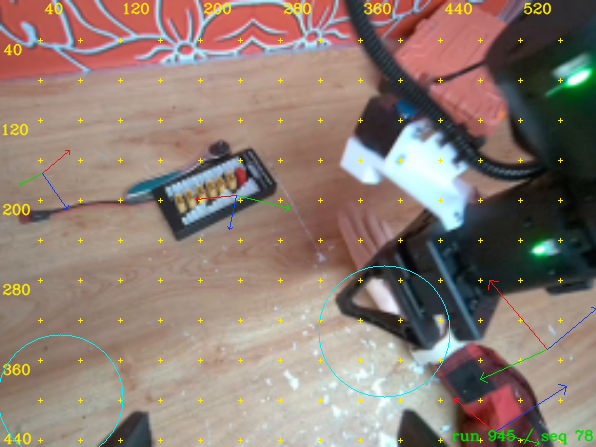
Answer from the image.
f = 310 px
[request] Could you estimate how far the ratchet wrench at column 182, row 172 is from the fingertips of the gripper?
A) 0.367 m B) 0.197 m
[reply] A
